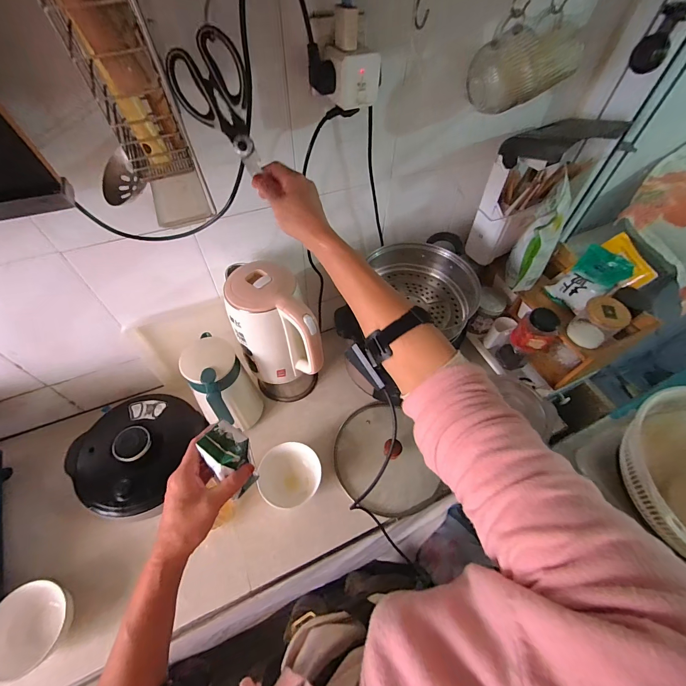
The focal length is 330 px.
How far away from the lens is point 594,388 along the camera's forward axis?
931mm

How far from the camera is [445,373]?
1.115 feet

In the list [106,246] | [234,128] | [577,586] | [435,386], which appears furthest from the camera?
[106,246]

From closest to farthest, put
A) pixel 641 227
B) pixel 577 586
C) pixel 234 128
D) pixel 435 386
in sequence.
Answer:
pixel 577 586 → pixel 435 386 → pixel 234 128 → pixel 641 227

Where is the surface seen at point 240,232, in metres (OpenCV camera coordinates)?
(-0.195, -0.211, 0.634)

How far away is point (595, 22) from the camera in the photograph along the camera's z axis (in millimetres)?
616

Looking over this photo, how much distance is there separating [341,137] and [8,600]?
978mm

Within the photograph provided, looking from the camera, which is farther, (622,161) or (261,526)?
(622,161)

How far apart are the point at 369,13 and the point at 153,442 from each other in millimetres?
840

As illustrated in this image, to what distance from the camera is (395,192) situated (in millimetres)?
711

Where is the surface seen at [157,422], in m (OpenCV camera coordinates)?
(-0.409, 0.176, 0.731)

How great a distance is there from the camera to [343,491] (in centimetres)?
72.0

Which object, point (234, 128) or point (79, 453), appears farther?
point (79, 453)

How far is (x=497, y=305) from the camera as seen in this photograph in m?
0.834

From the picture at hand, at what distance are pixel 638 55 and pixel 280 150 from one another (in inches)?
27.99

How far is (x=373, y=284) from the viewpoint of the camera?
38.5cm

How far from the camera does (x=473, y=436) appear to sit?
0.279m

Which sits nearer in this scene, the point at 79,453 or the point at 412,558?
the point at 79,453

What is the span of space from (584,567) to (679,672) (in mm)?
49

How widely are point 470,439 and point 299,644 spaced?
36.6 cm

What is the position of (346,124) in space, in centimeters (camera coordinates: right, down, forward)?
(0.7, -36.8, 55.9)

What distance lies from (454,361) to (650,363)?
4.870ft

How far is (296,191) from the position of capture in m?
0.397
